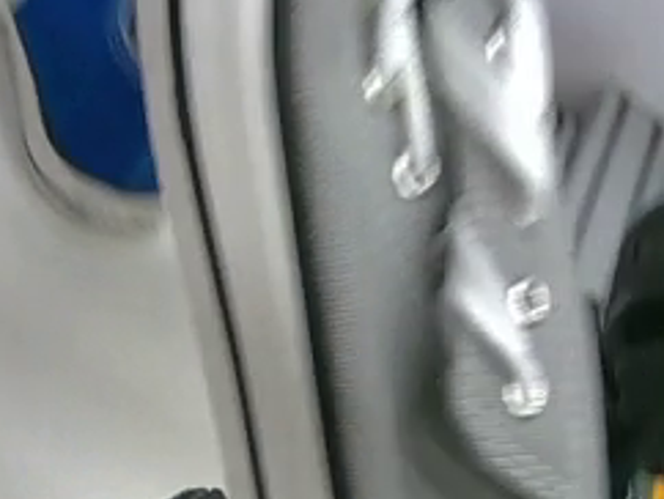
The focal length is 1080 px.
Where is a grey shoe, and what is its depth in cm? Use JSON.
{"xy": [347, 122], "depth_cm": 16.4}
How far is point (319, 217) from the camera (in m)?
0.165
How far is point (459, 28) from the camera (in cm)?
17.7
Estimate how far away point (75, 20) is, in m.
0.408
